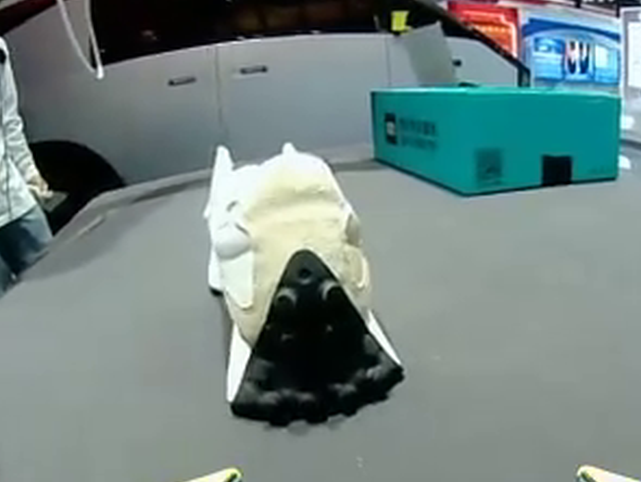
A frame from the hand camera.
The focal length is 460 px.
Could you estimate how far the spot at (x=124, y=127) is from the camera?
I'd say 245.9 centimetres.

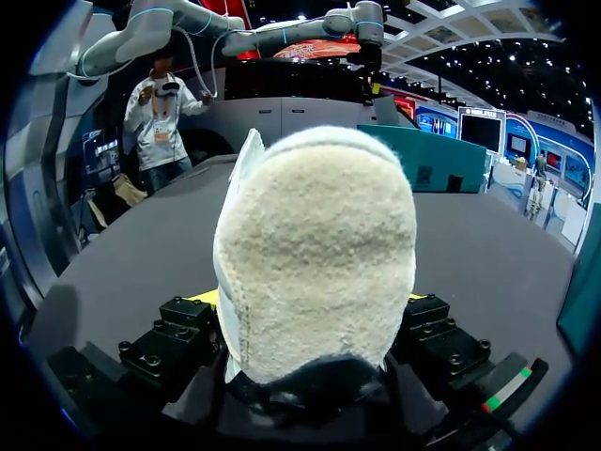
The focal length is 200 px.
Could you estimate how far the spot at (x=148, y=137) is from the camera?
I'd say 88.2 centimetres.

